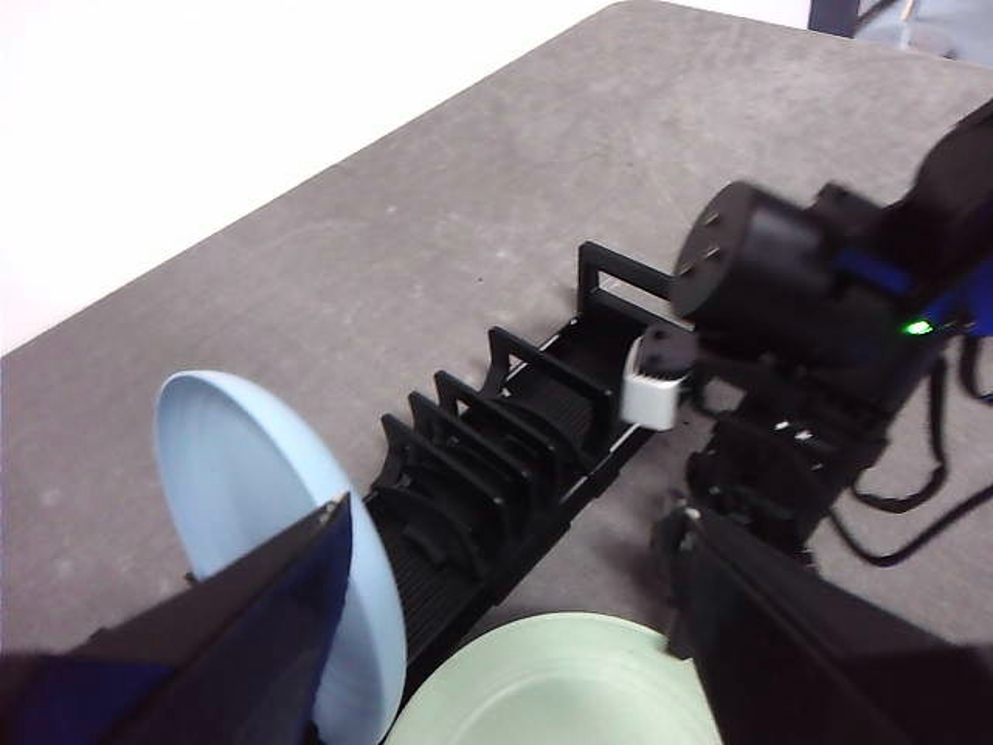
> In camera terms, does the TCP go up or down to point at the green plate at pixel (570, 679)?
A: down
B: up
A
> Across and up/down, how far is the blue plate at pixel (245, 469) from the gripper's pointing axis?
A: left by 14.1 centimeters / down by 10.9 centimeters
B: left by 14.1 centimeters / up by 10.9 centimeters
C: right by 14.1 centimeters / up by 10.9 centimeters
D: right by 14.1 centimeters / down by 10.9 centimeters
A
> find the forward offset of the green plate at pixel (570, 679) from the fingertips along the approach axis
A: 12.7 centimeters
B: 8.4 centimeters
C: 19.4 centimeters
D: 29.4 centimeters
C
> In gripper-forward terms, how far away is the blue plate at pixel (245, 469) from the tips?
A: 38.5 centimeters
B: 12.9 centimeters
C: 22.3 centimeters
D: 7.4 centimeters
C
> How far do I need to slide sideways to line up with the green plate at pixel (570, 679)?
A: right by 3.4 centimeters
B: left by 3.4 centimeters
A
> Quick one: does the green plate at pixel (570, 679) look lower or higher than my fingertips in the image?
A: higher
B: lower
B
